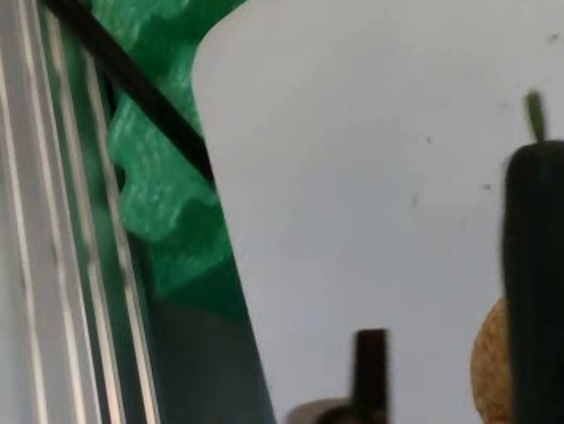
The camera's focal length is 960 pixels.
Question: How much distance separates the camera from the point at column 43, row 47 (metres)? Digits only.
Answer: 0.717

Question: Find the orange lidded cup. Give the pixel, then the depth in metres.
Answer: orange lidded cup not visible

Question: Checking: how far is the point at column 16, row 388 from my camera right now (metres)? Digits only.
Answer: 0.633

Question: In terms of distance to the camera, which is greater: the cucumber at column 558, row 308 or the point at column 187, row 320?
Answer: point at column 187, row 320

